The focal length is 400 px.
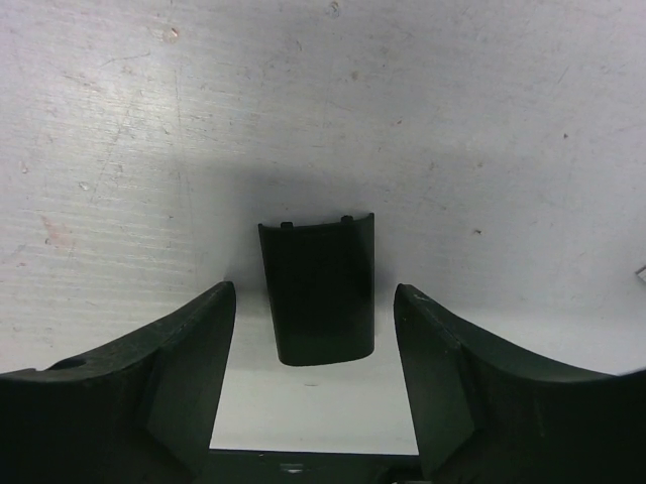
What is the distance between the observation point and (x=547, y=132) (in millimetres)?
125

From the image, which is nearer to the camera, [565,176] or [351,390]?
[565,176]

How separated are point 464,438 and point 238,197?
9.2 centimetres

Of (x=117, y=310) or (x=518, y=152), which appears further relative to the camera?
(x=117, y=310)

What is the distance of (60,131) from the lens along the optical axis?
0.114 m

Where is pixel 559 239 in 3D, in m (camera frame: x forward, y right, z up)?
(0.148, 0.090, 0.000)

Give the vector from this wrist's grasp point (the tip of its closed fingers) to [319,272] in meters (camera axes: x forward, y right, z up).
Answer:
(-0.009, 0.002, 0.007)

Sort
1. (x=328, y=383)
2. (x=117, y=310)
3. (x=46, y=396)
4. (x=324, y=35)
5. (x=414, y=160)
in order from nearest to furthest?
(x=46, y=396), (x=324, y=35), (x=414, y=160), (x=117, y=310), (x=328, y=383)

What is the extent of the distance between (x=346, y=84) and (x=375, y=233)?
0.052 metres

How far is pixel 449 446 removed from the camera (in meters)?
0.087

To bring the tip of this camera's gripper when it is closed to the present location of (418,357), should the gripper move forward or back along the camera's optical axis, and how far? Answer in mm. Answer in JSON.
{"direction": "back", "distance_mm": 37}

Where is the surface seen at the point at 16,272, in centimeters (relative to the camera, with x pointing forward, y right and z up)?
(13.9, -10.7, -1.1)

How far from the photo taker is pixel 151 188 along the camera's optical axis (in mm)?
125

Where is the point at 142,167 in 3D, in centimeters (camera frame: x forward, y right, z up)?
(12.2, -5.5, 2.2)

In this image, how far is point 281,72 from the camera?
11.0 centimetres

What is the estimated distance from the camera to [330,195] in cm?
13.1

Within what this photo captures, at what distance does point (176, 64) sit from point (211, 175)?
0.033 m

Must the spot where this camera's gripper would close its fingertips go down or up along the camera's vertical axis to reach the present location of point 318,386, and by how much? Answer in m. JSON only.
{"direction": "down", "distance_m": 0.049}

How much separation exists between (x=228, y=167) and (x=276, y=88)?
28mm

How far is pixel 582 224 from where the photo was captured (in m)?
0.145

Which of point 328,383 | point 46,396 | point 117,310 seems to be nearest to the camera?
point 46,396

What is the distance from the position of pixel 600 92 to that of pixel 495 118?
32mm

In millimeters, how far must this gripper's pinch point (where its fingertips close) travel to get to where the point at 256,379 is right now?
59

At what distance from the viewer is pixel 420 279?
0.154 m

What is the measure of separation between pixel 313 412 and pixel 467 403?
134mm

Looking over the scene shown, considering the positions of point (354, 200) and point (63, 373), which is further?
point (354, 200)

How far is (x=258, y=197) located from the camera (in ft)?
0.426
